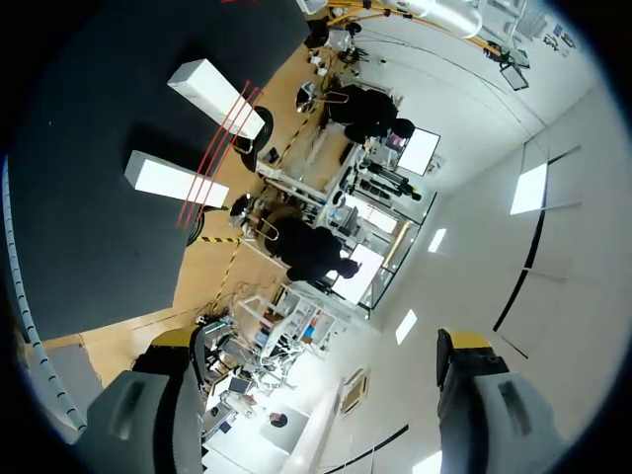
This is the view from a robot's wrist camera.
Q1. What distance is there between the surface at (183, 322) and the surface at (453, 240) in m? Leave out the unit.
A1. 4.44

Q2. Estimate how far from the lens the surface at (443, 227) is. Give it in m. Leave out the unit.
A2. 4.33

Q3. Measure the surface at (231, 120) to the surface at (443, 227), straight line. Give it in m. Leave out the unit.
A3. 5.02

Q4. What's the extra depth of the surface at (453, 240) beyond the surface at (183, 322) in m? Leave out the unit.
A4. 1.49

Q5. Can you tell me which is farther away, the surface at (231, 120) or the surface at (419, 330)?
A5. surface at (419, 330)

